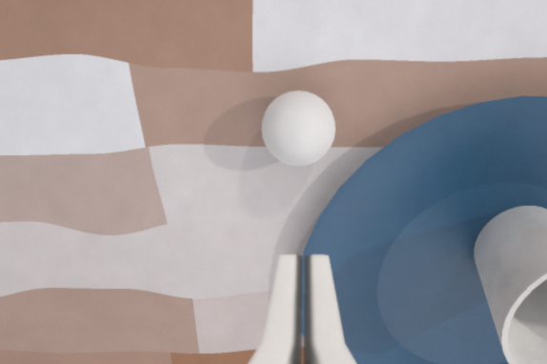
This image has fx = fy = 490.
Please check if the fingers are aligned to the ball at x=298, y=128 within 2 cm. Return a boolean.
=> True
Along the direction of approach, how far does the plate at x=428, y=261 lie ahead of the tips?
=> 16.9 cm
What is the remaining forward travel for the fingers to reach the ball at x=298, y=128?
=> 13.9 cm
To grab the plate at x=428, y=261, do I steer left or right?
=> Right
